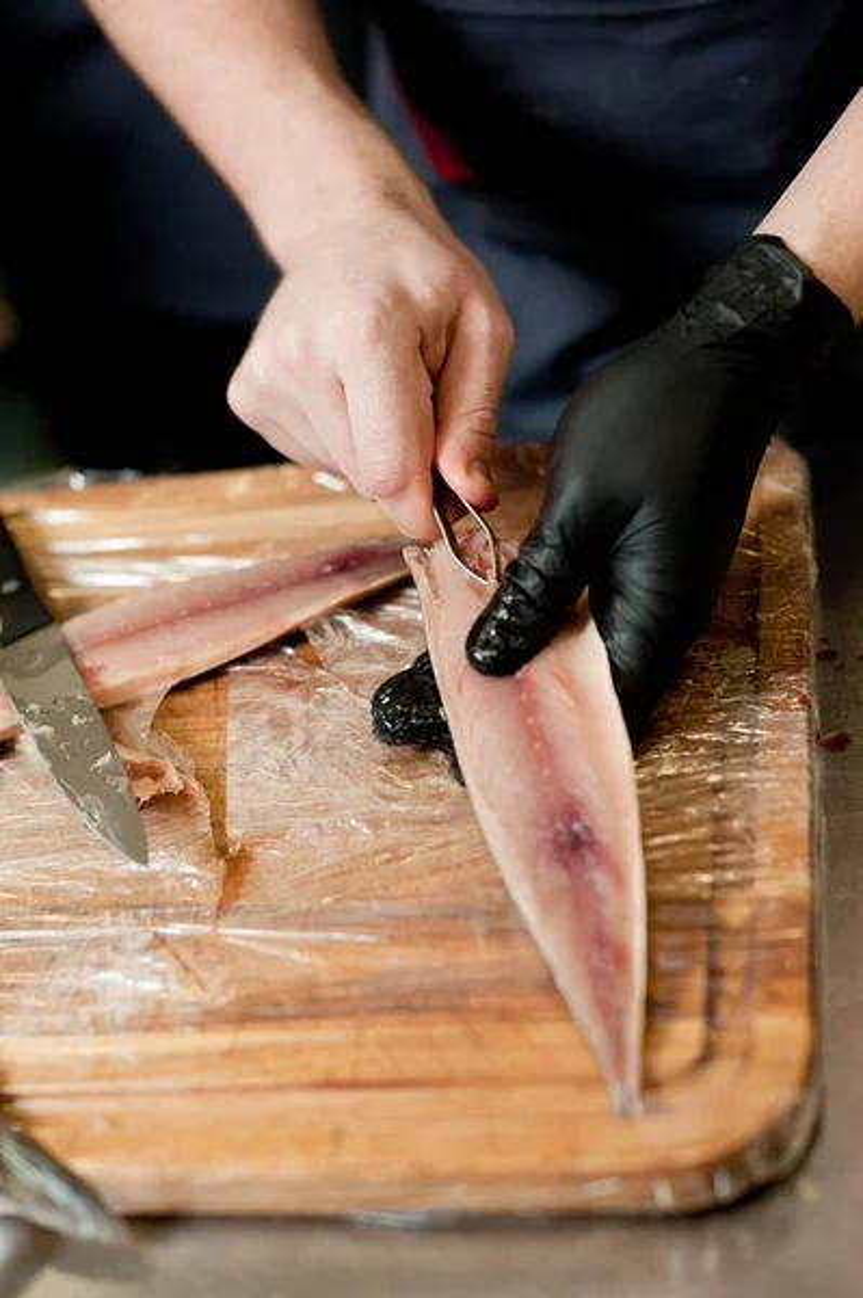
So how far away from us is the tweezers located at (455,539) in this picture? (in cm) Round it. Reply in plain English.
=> The camera sees the tweezers located at (455,539) at a depth of 83 cm.
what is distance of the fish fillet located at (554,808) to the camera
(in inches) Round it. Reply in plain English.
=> From the lens, the fish fillet located at (554,808) is about 29 in away.
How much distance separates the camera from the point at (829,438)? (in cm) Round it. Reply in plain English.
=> The camera is separated from the point at (829,438) by 104 cm.
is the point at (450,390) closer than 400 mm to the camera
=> No
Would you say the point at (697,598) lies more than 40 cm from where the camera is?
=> Yes
